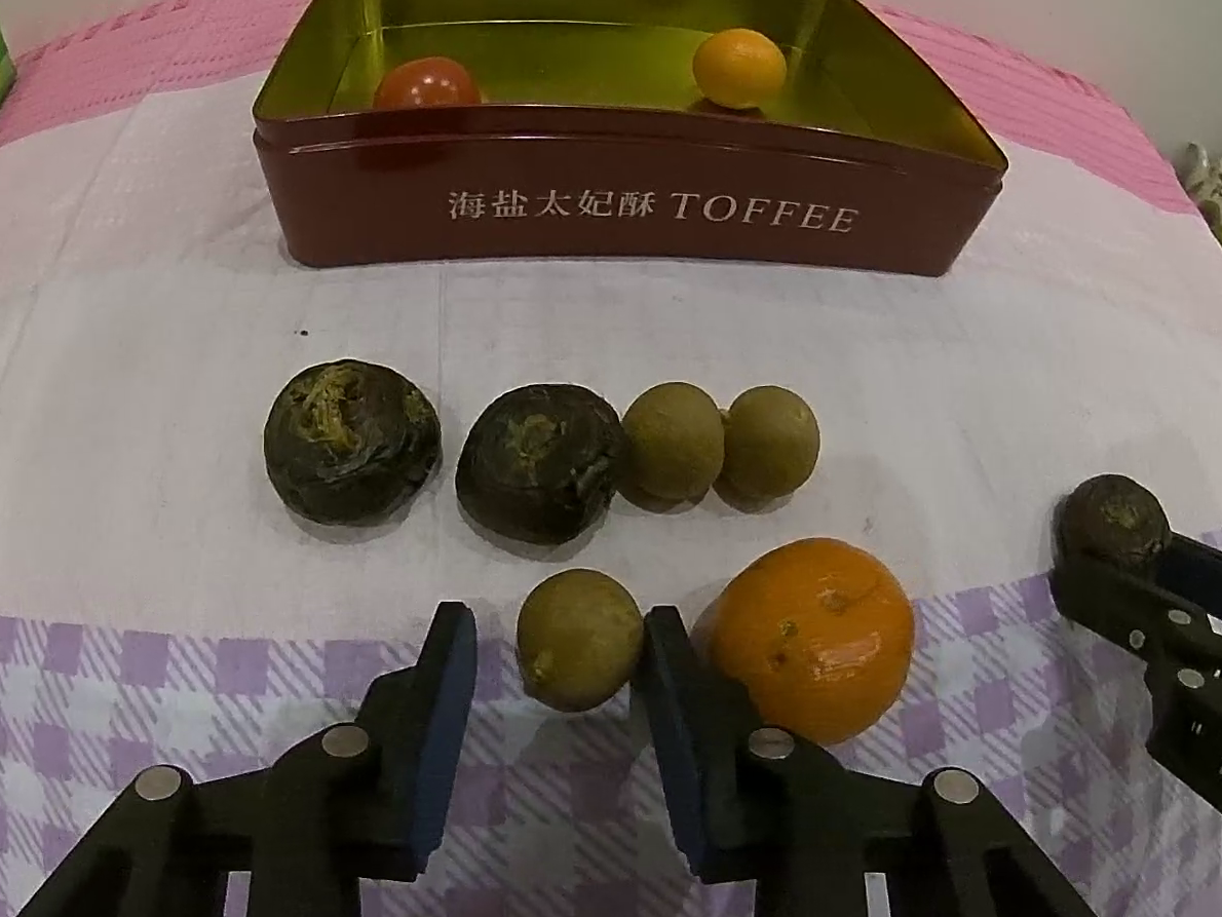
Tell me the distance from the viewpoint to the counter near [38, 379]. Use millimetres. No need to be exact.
The camera is 148 mm from the counter near [38, 379].

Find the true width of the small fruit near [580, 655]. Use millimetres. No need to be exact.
The small fruit near [580, 655]: about 23 mm.

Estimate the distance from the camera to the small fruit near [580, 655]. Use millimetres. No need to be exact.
Roughly 106 mm.

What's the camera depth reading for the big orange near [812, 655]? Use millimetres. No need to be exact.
The big orange near [812, 655] sits about 97 mm away.

